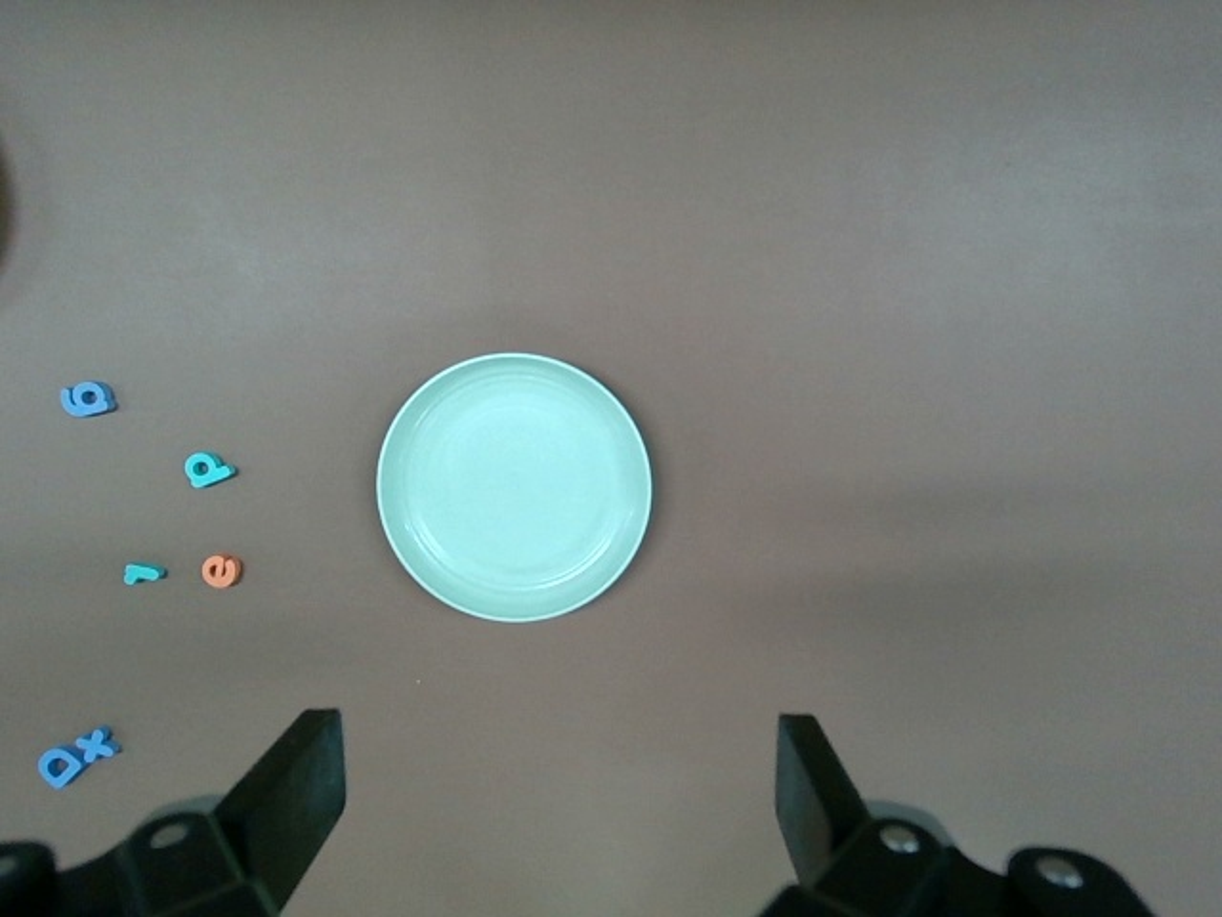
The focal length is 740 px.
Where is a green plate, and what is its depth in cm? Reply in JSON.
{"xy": [516, 488], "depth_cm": 55.7}
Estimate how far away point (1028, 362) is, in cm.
54.9
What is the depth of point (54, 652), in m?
0.58
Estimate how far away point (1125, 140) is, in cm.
52.5
